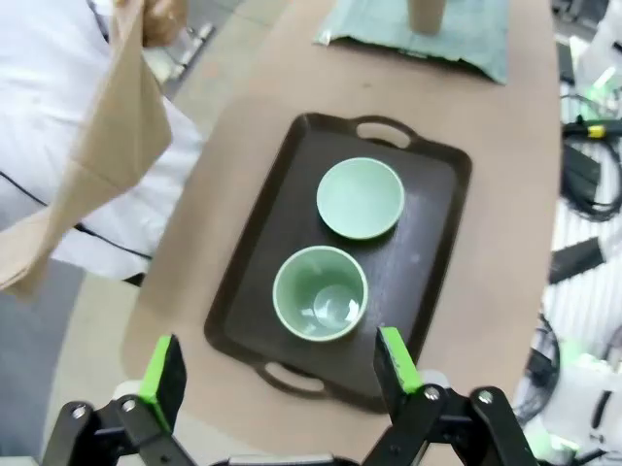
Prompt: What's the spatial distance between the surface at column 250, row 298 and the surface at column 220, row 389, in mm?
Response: 143

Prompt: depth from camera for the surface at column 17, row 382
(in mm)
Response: 1464

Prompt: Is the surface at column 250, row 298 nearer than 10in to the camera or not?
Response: No

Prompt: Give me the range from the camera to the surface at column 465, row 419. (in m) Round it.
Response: 0.09

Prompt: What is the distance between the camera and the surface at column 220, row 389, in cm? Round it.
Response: 47

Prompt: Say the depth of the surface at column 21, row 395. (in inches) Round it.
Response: 57

